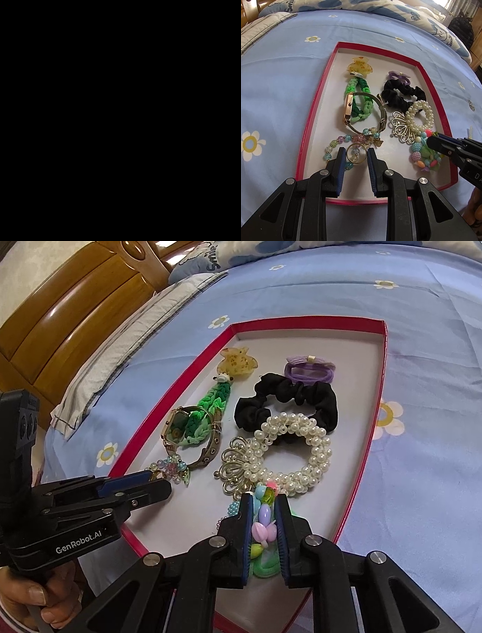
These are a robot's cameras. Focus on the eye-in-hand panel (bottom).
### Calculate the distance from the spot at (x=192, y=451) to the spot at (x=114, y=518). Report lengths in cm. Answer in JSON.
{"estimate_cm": 10}

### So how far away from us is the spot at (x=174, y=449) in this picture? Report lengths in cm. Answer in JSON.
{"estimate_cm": 21}

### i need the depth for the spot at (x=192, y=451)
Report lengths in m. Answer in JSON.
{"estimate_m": 0.20}

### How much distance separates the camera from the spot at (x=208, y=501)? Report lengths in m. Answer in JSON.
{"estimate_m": 0.16}

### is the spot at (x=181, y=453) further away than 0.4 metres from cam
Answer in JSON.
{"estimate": false}

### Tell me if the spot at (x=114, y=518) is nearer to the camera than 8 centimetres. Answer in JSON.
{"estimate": false}

